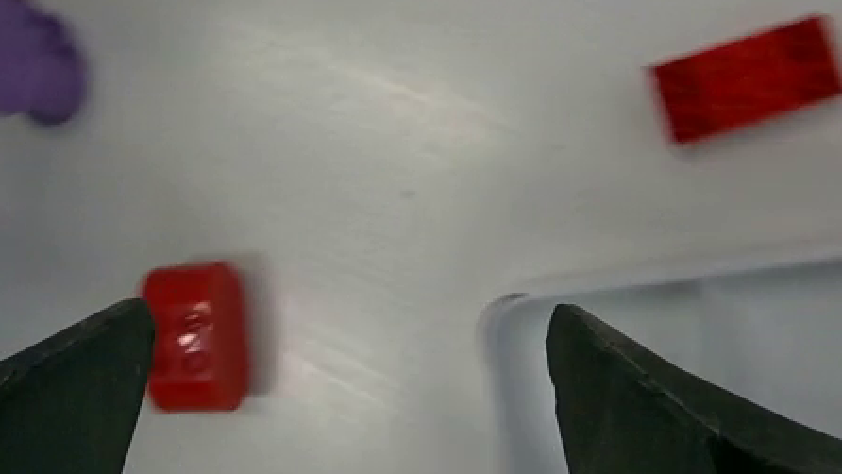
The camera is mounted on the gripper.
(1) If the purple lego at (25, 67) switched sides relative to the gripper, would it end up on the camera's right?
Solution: Yes
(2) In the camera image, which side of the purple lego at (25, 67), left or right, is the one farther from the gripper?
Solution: Left
